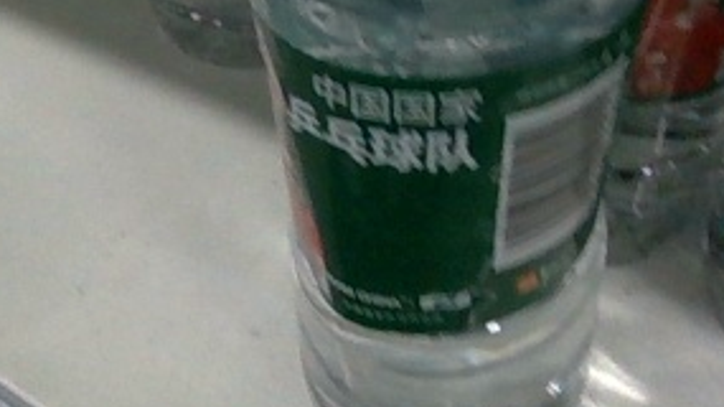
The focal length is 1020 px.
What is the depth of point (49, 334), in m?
0.26
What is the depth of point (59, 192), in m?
0.29
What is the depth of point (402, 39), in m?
0.12
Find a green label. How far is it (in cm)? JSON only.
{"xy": [435, 186], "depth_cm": 13.8}
